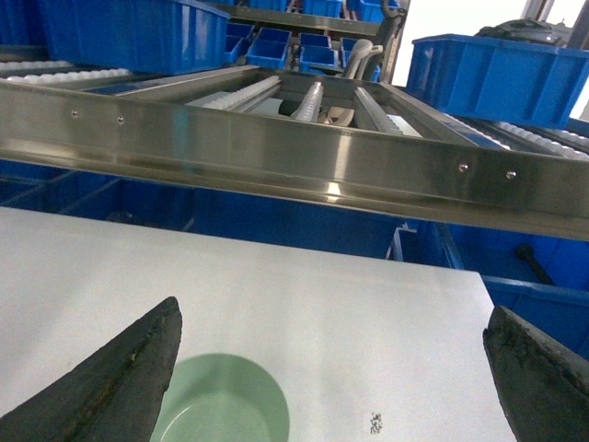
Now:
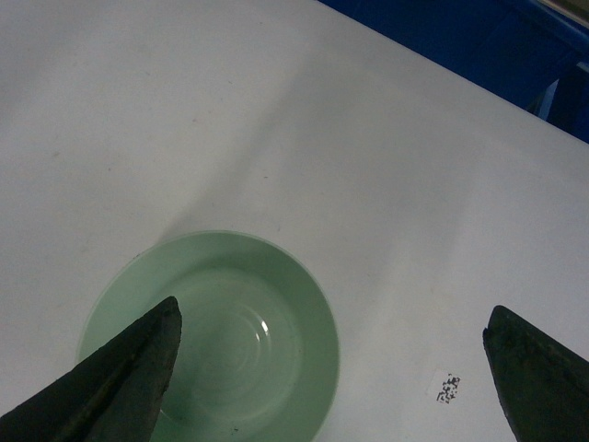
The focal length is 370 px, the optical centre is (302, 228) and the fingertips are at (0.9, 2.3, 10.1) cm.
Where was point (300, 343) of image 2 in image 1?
[266, 424]
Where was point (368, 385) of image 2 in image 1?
[322, 439]
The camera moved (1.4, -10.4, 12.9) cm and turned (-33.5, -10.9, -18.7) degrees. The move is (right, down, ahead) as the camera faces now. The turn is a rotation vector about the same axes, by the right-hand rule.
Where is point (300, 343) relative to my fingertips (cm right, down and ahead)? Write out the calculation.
In image 1: (266, 424)
Lens distortion: small
With the camera's turn undone = (266, 424) rotated by (33.5, 10.9, 18.7) degrees = (317, 186)
Shift in y = 186 − 343 = -157 px
Pixels from centre = 186 − 228 = -42 px
Depth = (focal length × move down − pixels from centre × move ahead) ÷ shift = (370 × (-10.4) − (-42) × 12.9) ÷ (-157) = (-3848 − (-541.8)) ÷ (-157) = -3306.2 ÷ (-157) = 21.1 cm
Right of the camera = (x − centre x) × depth ÷ focal length = (300 − 302) × 21.1 ÷ 370 = -0.1 cm
Down from the camera = (y − centre y) × depth ÷ focal length = (343 − 228) × 21.1 ÷ 370 = 6.6 cm
From the fingertips = (right, down, depth) − fingertips = (-0.1, 6.6, 21.1) − (0.9, 2.3, 10.1) = (-1.0, 4.3, 11.0) cm
Between the fingers? no
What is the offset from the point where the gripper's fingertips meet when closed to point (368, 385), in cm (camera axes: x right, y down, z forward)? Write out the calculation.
In image 1: (322, 439)
Lens distortion: small
With the camera's turn undone = (322, 439) rotated by (33.5, 10.9, 18.7) degrees = (359, 214)
Shift in y = 214 − 385 = -171 px
Pixels from centre = 214 − 228 = -14 px
Depth = (focal length × move down − pixels from centre × move ahead) ÷ shift = (370 × (-10.4) − (-14) × 12.9) ÷ (-171) = (-3848 − (-180.6)) ÷ (-171) = -3667.4 ÷ (-171) = 21.4 cm
Right of the camera = (x − centre x) × depth ÷ focal length = (368 − 302) × 21.4 ÷ 370 = 3.8 cm
Down from the camera = (y − centre y) × depth ÷ focal length = (385 − 228) × 21.4 ÷ 370 = 9.1 cm
From the fingertips = (right, down, depth) − fingertips = (3.8, 9.1, 21.4) − (0.9, 2.3, 10.1) = (2.9, 6.8, 11.3) cm
Between the fingers? no
